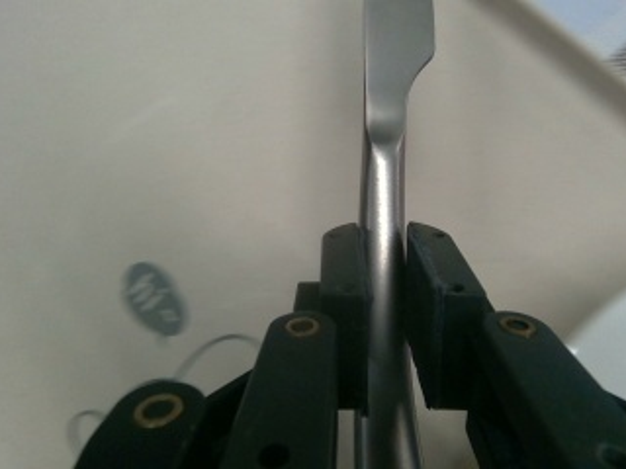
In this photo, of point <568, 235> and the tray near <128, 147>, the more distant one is the tray near <128, 147>.
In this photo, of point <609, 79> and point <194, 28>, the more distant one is point <194, 28>.
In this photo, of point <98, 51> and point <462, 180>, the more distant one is point <98, 51>.
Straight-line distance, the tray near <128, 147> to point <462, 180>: 0.13 meters.
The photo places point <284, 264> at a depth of 0.15 meters.
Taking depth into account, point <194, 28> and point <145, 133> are 0.05 meters apart.
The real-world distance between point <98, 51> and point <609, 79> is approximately 0.21 meters.
